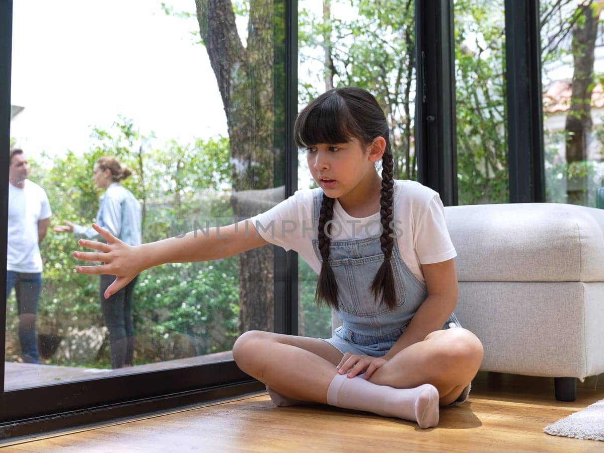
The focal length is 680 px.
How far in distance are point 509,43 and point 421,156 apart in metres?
0.86

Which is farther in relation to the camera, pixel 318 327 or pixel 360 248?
pixel 318 327

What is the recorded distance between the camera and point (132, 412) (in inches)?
63.8

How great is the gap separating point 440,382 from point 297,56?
122cm

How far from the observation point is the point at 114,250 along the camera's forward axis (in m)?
1.45

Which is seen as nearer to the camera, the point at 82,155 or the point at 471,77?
the point at 82,155

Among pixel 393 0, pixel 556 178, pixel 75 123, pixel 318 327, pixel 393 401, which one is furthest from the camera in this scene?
pixel 556 178

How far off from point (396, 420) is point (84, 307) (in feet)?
2.88

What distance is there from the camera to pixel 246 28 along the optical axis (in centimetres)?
213

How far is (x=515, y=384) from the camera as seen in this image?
7.29 ft

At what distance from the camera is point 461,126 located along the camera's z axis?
325 cm

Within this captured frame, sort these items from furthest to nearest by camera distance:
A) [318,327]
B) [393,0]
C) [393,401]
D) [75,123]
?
1. [393,0]
2. [318,327]
3. [75,123]
4. [393,401]

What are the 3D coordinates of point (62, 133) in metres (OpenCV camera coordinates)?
(-0.68, -0.26, 1.91)

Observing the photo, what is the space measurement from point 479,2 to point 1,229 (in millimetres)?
2688

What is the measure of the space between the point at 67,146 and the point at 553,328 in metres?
1.46

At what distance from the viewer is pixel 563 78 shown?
355 centimetres

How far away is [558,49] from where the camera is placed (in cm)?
356

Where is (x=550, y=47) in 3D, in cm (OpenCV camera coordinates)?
(129, -93, 355)

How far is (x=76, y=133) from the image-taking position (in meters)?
1.94

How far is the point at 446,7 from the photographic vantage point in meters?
3.11

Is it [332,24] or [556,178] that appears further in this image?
[556,178]

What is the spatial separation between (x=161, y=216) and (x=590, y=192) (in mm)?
2396

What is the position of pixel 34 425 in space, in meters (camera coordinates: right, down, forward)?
(-0.56, 0.42, 1.41)
